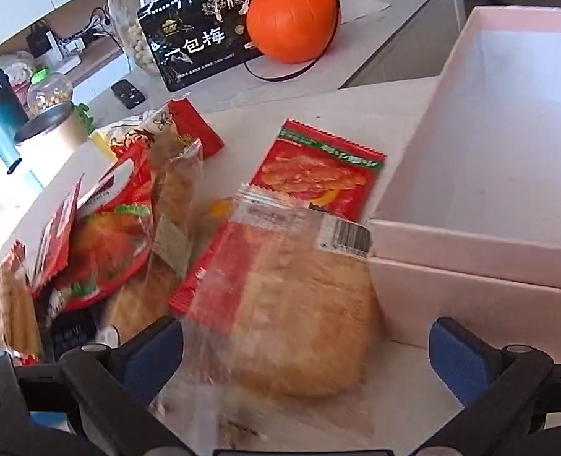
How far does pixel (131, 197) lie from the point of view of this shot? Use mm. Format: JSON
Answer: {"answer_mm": 250}
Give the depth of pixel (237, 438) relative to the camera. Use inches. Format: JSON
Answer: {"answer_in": 6.5}
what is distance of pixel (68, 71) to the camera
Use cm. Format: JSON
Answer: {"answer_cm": 181.3}
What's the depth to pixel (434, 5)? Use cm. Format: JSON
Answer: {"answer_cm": 84.3}
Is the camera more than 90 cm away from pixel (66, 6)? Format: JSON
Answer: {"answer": true}
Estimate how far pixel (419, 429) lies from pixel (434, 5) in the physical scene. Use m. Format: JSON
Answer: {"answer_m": 0.917}
